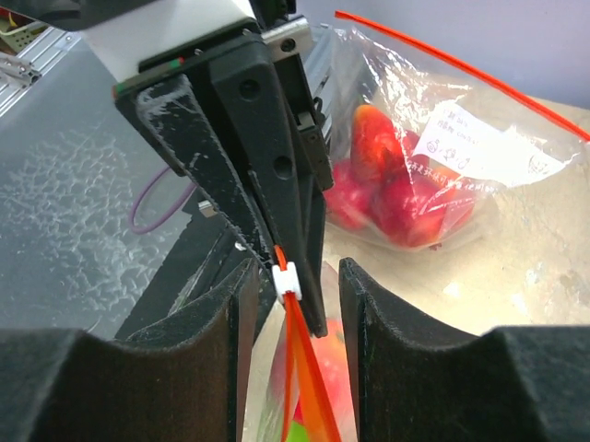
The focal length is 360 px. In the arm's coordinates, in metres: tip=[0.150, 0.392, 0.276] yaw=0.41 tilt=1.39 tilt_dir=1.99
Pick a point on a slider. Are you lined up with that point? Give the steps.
Slider: pixel (287, 279)
Going straight down, the gripper lands at: (299, 268)
Error right in the picture ≈ -0.005 m
Error up in the picture ≈ -0.008 m
Picture right, in the arm's axes = (cos(yaw), sin(yaw)) = (cos(0.41), sin(0.41)) = (0.917, 0.399)
Picture up, in the arm's axes = (-sin(yaw), cos(yaw)) = (-0.399, 0.917)
Move = error right × picture right + error up × picture up = -0.005 × (0.917, 0.399) + (-0.008) × (-0.399, 0.917) = (-0.001, -0.009) m
New position = tip + move = (0.150, 0.392) + (-0.001, -0.009) = (0.149, 0.383) m
Length of the move = √((-0.001)² + (-0.009)²) = 0.009 m
Lined up (within 0.02 m)? 0.009 < 0.02, so yes
